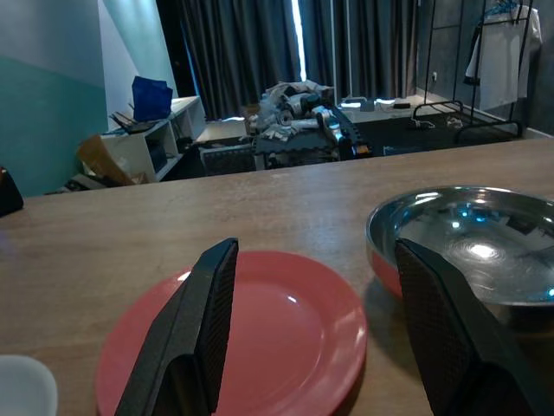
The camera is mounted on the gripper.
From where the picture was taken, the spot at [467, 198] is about 31 cm away.
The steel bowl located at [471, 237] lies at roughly 29 cm from the camera.
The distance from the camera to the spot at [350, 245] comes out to 37 cm.
